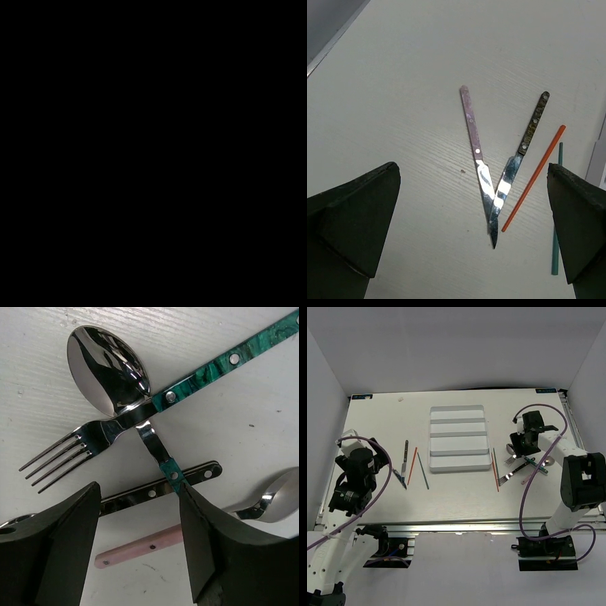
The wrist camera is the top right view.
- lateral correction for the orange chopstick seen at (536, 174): Right.
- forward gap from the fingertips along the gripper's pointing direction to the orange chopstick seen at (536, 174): 12.7 centimetres.
